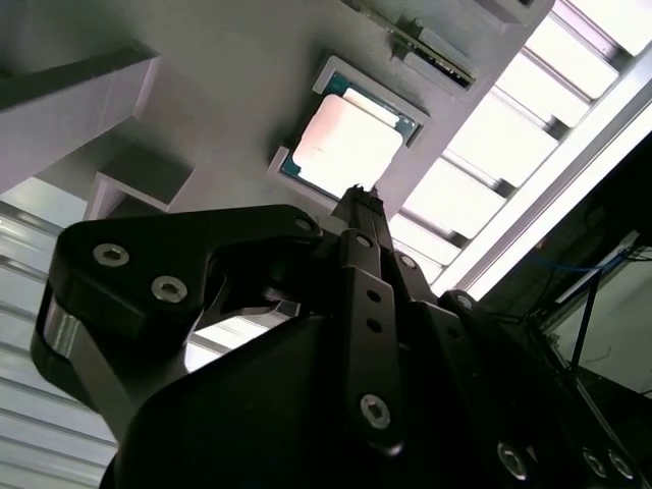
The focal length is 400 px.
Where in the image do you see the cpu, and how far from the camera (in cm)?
(346, 148), 19.2 cm

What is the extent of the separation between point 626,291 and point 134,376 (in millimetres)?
1385

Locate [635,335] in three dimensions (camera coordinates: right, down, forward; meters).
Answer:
(0.953, 0.284, 1.224)

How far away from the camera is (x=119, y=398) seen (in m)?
0.066

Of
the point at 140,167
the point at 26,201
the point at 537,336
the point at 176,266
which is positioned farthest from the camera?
the point at 537,336

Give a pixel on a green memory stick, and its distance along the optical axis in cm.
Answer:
(418, 44), 15.5 cm

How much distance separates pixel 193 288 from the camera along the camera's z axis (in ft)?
0.252

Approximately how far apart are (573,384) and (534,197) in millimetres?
1015

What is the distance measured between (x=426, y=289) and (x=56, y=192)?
0.209m

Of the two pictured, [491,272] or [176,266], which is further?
[491,272]

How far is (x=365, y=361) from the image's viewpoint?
0.244 ft

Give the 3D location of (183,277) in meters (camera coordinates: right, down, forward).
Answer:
(-0.027, 0.007, 0.078)

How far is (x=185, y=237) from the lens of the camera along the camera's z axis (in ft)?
0.293

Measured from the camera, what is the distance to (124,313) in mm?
69

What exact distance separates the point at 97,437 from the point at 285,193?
11.53 inches

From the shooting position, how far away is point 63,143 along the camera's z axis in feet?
0.448

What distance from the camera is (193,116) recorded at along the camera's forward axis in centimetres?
19.8

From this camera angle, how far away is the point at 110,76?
14.8 centimetres

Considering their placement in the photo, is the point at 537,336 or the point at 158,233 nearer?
the point at 158,233
